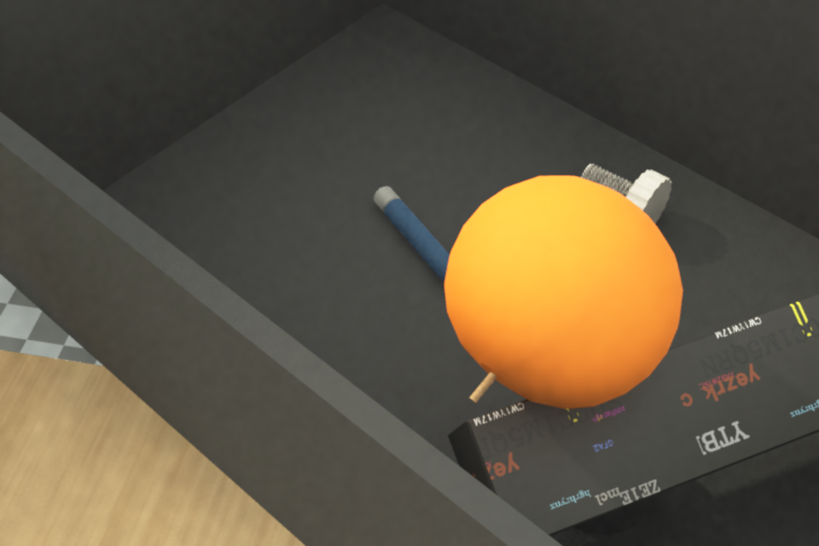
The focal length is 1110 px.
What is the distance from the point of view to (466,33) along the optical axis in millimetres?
576

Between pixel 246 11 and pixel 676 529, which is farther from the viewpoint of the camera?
pixel 246 11

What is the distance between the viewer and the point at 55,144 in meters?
0.488

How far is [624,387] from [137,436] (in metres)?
0.207

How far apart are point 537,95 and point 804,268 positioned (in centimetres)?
15.7

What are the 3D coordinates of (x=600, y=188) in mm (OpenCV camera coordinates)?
(55, -24, 324)

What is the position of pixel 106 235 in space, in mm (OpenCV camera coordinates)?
(-96, -12, 352)

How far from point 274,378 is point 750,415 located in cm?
15.5

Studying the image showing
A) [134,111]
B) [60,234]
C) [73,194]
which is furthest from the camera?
[134,111]

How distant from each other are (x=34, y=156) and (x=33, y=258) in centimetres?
7.9

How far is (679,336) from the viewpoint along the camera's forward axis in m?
0.457

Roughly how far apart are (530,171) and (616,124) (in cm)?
5.1

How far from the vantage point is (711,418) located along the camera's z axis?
0.358m

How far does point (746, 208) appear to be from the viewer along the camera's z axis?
1.646ft

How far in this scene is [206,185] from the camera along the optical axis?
523mm

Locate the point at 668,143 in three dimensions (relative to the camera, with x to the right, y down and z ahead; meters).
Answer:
(0.121, -0.060, 0.519)

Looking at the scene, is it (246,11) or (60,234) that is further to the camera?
(246,11)

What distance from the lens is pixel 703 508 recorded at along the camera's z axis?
1.332 ft

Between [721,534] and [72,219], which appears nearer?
[72,219]

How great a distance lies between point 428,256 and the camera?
0.480 m

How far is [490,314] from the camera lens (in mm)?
315

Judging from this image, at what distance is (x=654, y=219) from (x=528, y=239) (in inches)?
7.77

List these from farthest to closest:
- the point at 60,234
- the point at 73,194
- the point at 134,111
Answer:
1. the point at 134,111
2. the point at 60,234
3. the point at 73,194
